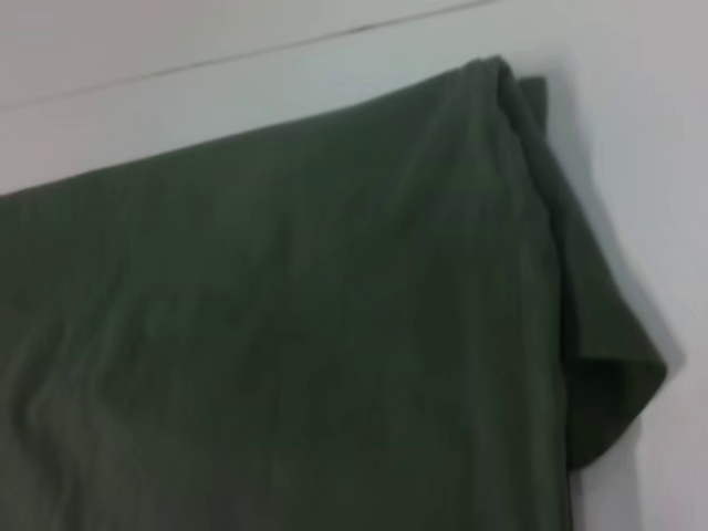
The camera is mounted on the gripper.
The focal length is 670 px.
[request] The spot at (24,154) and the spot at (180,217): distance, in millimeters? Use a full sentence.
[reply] Going straight from the spot at (24,154) to the spot at (180,217) covers 172 millimeters.
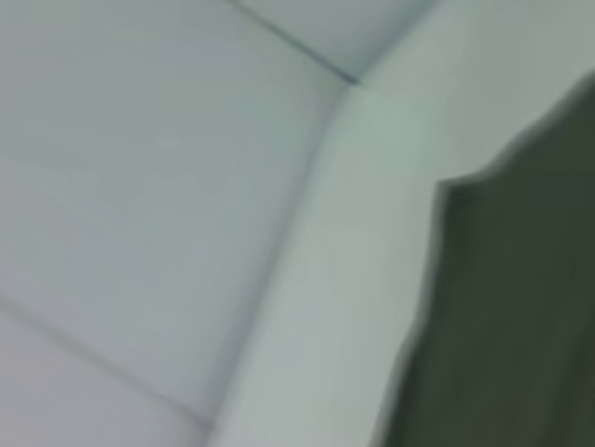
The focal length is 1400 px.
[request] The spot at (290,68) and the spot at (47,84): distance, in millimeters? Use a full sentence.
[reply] Going straight from the spot at (290,68) to the spot at (47,84) covers 259 millimeters.
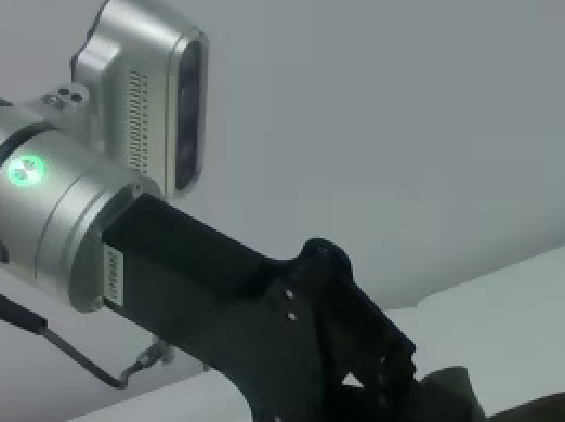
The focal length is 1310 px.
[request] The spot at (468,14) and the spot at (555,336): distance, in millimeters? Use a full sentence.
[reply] Going straight from the spot at (468,14) to the spot at (555,336) covers 337 millimeters.
